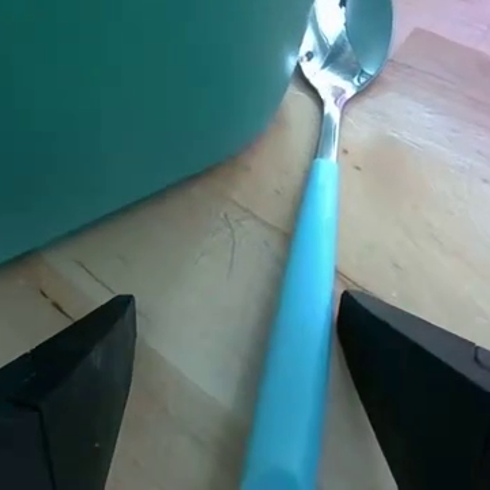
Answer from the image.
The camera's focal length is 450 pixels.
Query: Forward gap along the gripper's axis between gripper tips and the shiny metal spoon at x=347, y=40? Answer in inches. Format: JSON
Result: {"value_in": 2}
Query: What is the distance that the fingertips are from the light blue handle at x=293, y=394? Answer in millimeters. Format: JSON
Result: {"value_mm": 23}
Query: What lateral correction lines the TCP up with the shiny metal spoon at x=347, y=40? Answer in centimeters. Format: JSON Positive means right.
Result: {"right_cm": 3}
